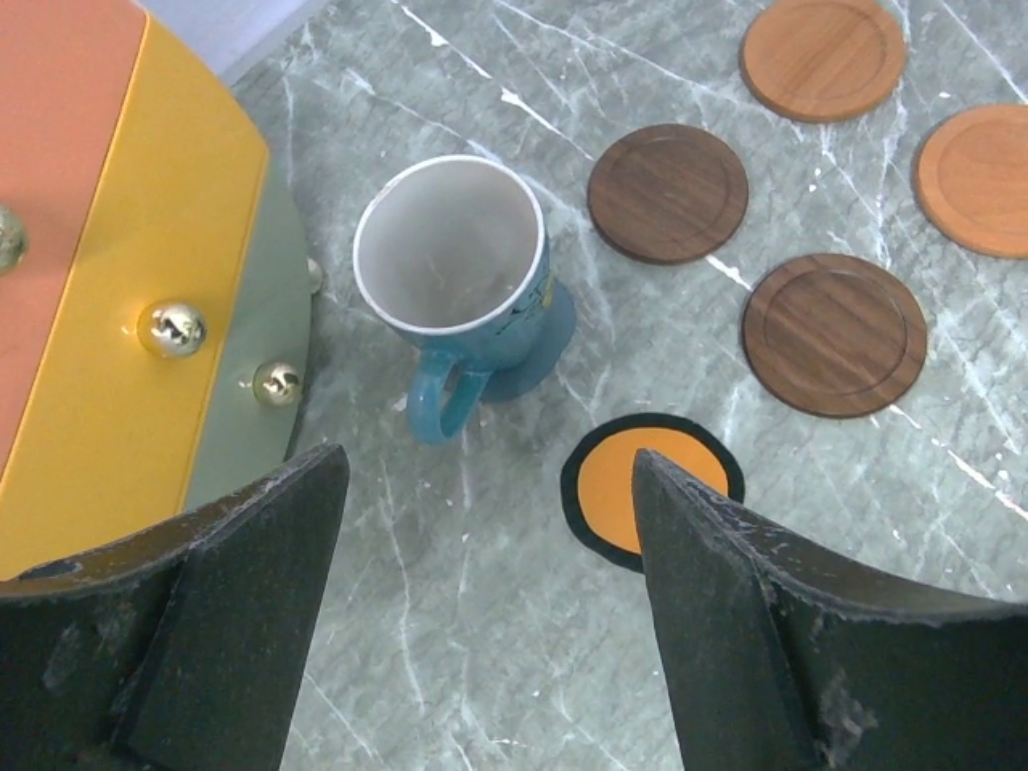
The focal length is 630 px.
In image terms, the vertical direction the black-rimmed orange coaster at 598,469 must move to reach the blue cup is up.
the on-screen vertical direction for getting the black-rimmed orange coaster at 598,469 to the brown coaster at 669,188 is up
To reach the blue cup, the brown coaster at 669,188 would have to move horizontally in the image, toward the left.
